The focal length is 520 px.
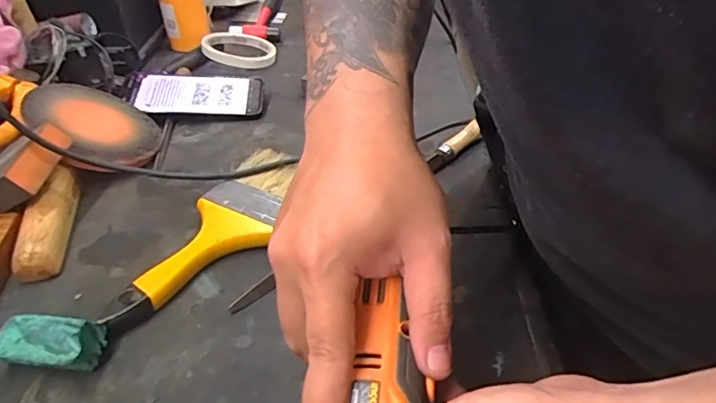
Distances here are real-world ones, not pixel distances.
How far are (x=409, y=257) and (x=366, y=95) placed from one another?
86 millimetres

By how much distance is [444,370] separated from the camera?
0.763 ft

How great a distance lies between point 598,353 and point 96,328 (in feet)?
1.270

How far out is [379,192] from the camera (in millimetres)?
236

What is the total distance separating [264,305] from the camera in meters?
0.395

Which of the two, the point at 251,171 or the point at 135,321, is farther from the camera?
the point at 251,171

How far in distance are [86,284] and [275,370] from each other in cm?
18.5

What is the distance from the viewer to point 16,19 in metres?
0.646

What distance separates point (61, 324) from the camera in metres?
0.347

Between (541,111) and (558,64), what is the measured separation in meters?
0.020

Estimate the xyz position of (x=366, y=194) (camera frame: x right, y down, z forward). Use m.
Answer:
(0.005, -0.003, 0.236)

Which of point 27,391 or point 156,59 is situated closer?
point 27,391

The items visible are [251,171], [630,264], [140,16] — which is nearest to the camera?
[630,264]

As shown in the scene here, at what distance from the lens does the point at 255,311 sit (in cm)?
39.2

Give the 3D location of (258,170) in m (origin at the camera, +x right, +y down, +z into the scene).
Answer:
(-0.094, -0.030, 0.505)

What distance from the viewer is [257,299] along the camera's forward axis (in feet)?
1.312

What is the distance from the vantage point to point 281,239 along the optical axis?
0.801 feet

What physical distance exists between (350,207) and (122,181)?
388 mm

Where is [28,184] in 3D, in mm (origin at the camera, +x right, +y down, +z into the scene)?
(-272, -14, 454)

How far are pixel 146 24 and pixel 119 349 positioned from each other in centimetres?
55.9

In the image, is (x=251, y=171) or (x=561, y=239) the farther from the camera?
(x=251, y=171)

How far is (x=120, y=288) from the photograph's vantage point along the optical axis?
0.433m

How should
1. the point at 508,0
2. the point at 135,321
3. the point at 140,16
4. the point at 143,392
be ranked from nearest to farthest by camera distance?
the point at 508,0, the point at 143,392, the point at 135,321, the point at 140,16
